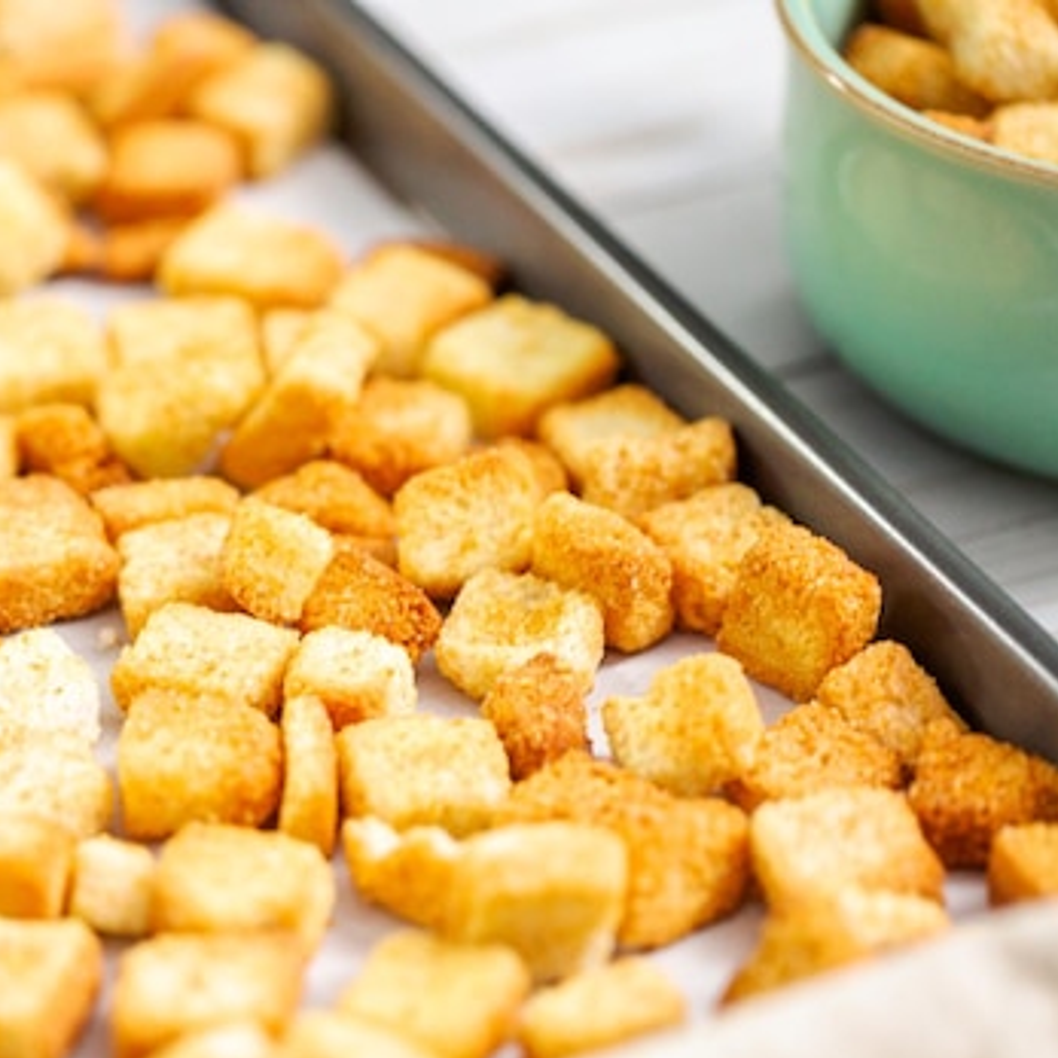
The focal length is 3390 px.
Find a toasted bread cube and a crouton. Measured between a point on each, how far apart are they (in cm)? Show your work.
Toasted bread cube: pixel (833, 937), depth ≈ 32.6 cm
Crouton: pixel (7, 992), depth ≈ 32.9 cm
Difference in the image plane ≈ 8.0 cm
Depth difference = 32.9 - 32.6 = 0.3 cm
Straight-line distance = √(difference in the image plane² + depth difference²) = √(8.0² + 0.3²) = 8.0 cm
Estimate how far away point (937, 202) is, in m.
0.38
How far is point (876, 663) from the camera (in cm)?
36.3
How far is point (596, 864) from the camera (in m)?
0.33
